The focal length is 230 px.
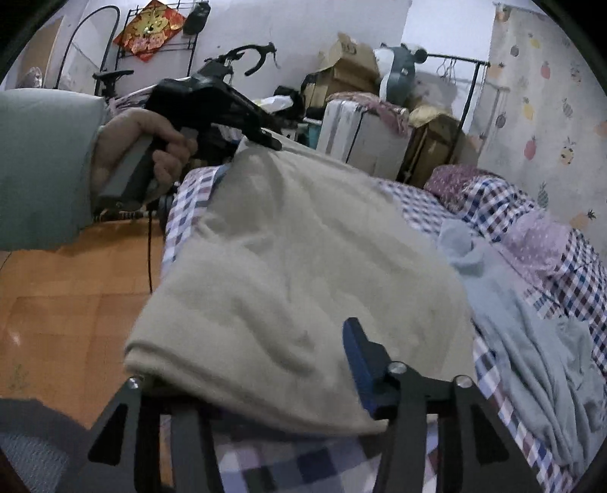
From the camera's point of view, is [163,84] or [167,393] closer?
[167,393]

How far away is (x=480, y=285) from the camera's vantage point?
1.103 ft

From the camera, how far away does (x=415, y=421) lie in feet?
0.157

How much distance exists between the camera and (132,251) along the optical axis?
98.4 cm

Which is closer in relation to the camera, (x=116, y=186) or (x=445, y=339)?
(x=116, y=186)

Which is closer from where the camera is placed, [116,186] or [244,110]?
[116,186]

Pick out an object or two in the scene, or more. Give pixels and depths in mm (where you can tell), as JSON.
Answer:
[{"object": "folded beige garment", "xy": [303, 245]}, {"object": "crumpled light blue garment", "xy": [530, 341]}, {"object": "white suitcase", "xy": [353, 132], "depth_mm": 951}, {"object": "bicycle", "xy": [259, 63], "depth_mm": 759}, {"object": "pillows", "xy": [493, 198], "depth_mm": 598}]

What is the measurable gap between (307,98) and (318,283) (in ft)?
5.173

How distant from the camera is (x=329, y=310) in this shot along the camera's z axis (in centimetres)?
16.7

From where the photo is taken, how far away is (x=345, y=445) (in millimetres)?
127

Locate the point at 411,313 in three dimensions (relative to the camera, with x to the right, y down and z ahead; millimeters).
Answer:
(93, 43, 177)

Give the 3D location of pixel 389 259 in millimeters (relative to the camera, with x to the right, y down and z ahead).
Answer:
(86, -3, 214)

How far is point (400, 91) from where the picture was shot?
3.265ft

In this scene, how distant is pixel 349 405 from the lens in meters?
0.115

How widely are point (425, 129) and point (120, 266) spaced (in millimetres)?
1762

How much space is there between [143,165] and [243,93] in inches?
60.10

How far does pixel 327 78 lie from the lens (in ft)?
3.549

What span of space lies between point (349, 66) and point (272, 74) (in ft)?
1.779
